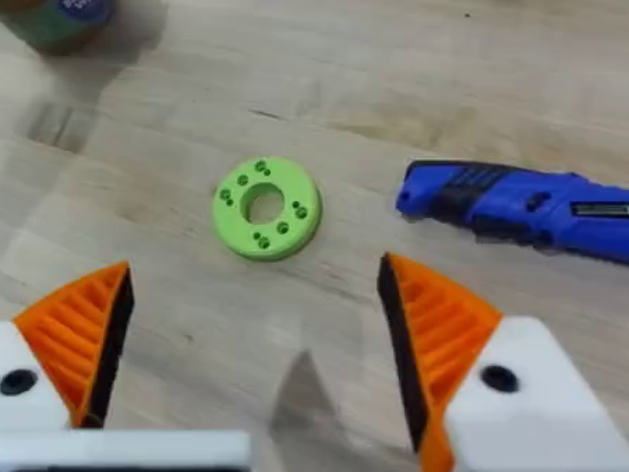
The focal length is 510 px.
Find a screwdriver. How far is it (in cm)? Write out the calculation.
Pixel: (544, 226)
Endpoints: (537, 248), (551, 172)
Span in the image = √((551 − 537)² + (248 − 172)²) = 77 px
Real span ≈ 5.2 cm
Depth = focal length × real span ÷ span in the image = 510 × 5.2 ÷ 77 = 34.4 cm
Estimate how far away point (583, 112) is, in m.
0.387
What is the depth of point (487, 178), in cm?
35.4
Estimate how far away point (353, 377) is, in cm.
37.5
